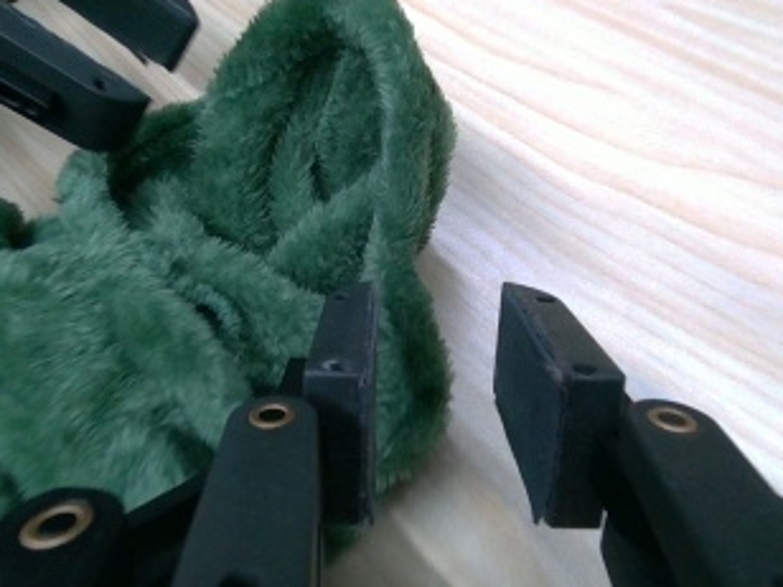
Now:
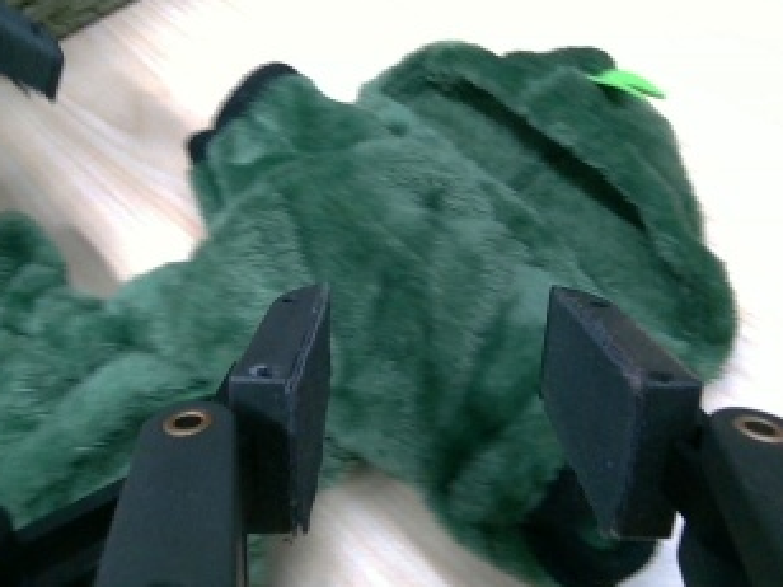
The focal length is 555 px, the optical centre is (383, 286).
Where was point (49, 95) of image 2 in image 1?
moved
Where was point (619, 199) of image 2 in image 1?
moved
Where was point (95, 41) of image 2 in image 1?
hidden
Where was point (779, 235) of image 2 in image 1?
[775, 252]
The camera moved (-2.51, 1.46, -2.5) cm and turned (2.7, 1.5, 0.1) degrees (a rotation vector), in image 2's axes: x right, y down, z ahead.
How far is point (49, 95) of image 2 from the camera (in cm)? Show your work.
Match in image 1: it moved, so can't triangulate
Estimated depth: about 18.7 cm
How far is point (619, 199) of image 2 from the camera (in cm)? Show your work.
Match in image 1: it moved, so can't triangulate
Estimated depth: about 17.1 cm
